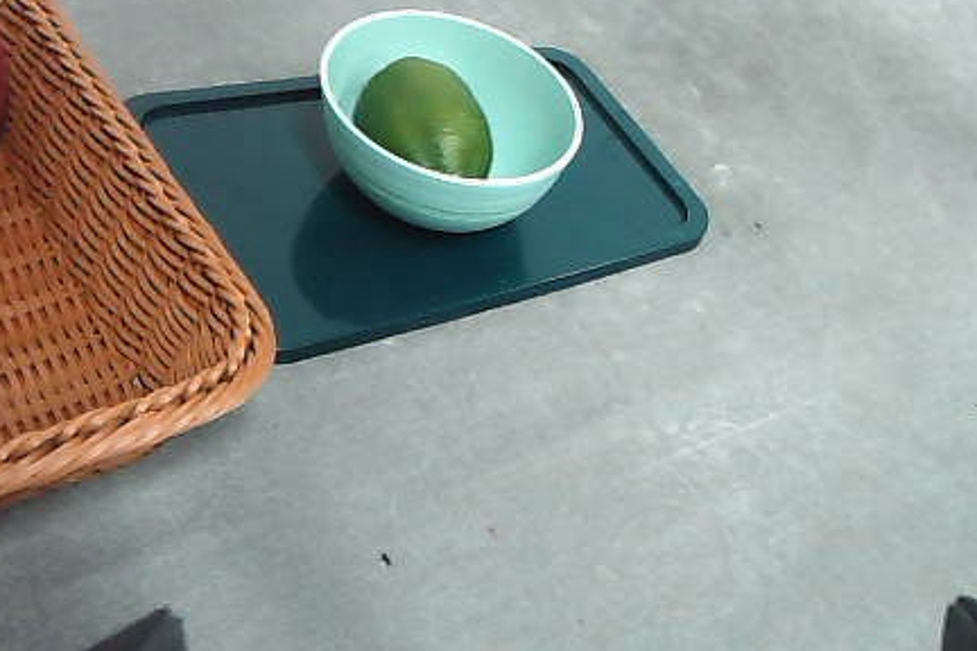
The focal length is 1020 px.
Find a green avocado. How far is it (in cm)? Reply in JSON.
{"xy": [421, 114], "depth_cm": 45.8}
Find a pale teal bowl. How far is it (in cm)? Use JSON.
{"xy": [534, 96], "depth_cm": 50.1}
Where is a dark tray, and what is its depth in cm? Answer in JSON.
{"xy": [620, 206], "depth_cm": 54.1}
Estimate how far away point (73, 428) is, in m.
0.305
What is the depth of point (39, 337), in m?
0.382
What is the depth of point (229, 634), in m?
0.345
